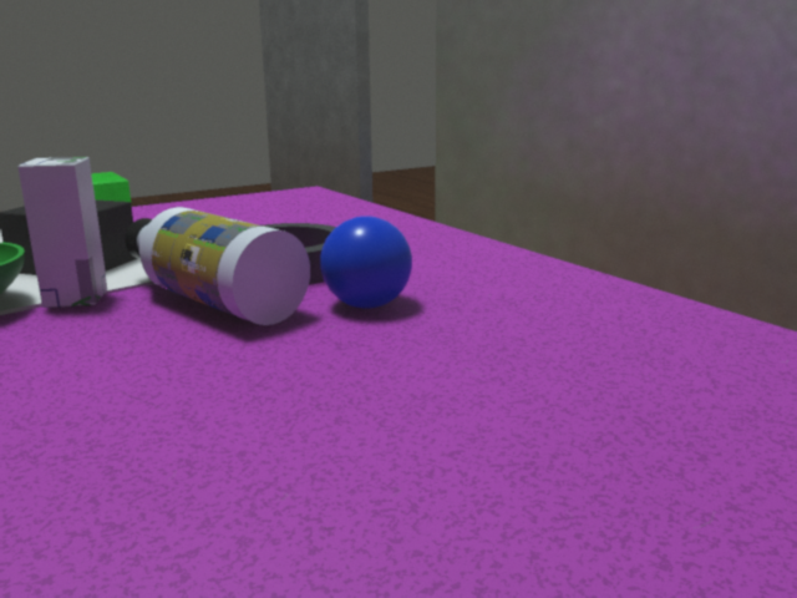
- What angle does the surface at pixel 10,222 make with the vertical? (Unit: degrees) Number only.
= 0
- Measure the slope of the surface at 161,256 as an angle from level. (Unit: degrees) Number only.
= 79
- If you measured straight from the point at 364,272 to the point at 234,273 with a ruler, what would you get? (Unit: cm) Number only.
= 8
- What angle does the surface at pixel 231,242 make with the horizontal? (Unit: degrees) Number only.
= 37
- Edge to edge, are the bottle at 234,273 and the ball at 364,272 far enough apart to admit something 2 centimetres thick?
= no
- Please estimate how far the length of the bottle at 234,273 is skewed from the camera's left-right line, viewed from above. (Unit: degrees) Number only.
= 43
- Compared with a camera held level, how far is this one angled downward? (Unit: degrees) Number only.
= 18
